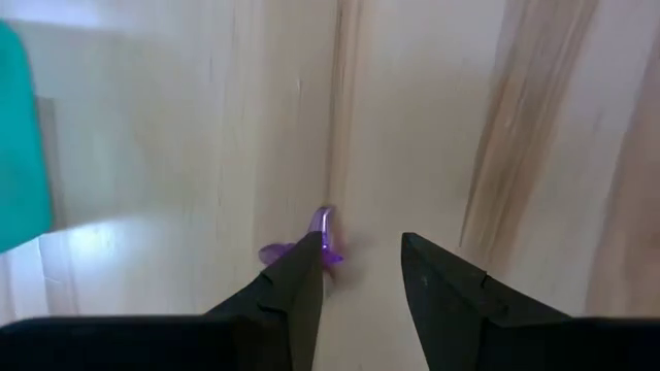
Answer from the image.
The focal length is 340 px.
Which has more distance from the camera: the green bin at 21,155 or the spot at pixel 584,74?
The green bin at 21,155.
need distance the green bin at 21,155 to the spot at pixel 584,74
Approximately 0.241 m.
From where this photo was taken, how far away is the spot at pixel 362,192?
Approximately 0.134 m.
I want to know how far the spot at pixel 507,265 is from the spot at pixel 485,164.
Approximately 0.040 m.
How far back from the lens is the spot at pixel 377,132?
Approximately 0.128 m.
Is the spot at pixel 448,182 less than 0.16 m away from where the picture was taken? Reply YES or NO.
YES.
